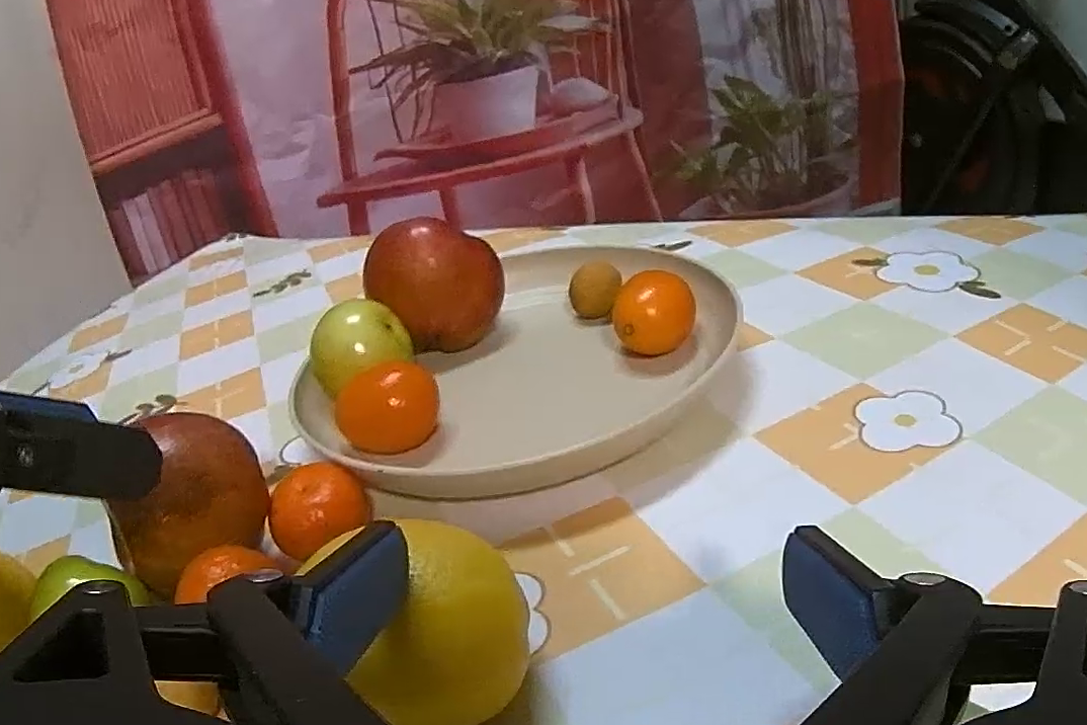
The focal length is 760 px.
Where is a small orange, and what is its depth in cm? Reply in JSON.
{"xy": [652, 315], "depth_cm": 31.9}
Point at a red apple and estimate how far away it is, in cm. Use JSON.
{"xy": [432, 273], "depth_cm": 34.2}
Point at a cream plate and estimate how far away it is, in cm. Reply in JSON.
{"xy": [545, 402], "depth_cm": 31.6}
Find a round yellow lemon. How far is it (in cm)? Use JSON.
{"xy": [443, 666], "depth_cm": 16.0}
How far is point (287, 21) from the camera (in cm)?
81.4
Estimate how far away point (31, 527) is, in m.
0.29
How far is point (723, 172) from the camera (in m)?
1.15
